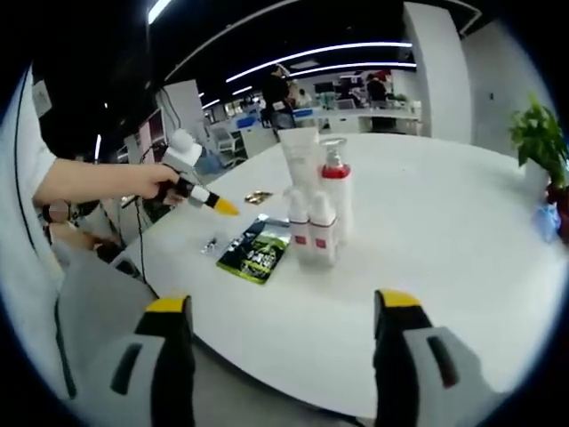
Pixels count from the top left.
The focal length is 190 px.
1. camera to the red collar at (x=336, y=171) distance pls
(in cm) Just the number.
23.7
2. Estimate how far from the lens the spot at pixel (x=276, y=310) is. (in cm) Just the number.
21.9
3. the spot at pixel (x=369, y=93) or the tall tube at (x=300, y=156) nearer to camera
tall tube at (x=300, y=156)
4. Which is closer to where the photo was taken from, the spot at pixel (x=251, y=70) or the spot at pixel (x=281, y=180)?
spot at pixel (x=281, y=180)
5. The spot at pixel (x=187, y=92) — depth? (in cm) Just the number.
357.5
6. What's the depth to the spot at pixel (x=165, y=191)? (in cm) Just the number.
30.9
7. Distance of the spot at pixel (x=362, y=78) from the lens? (in cm) Just the number.
342.5
